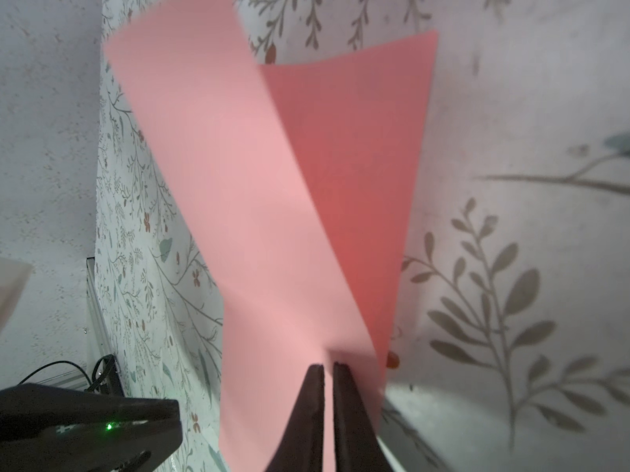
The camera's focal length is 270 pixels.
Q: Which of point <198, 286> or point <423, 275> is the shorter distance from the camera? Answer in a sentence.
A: Point <423, 275> is closer.
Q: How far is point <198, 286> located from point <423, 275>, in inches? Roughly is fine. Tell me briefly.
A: Best guess: 6 in.
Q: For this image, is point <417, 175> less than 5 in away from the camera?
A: yes
